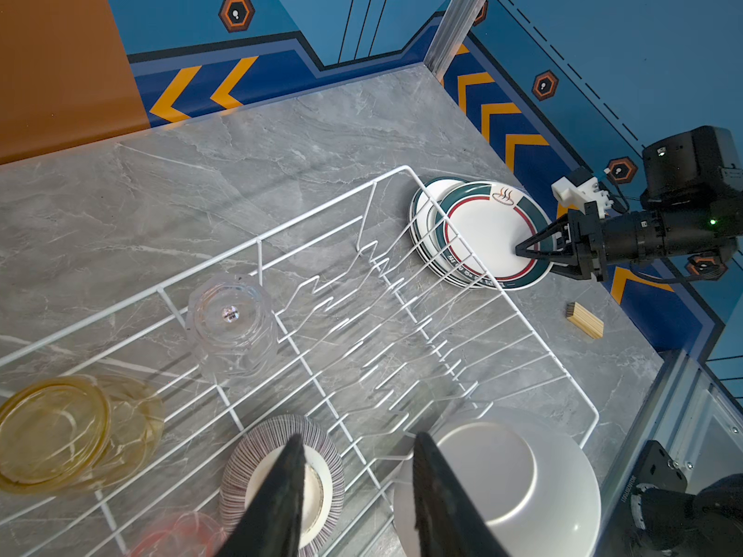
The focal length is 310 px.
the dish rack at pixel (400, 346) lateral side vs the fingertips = right
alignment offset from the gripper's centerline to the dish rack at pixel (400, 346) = 5.7 cm to the right; 17.6 cm down
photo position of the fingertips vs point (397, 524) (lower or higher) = higher
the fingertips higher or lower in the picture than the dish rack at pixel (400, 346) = lower
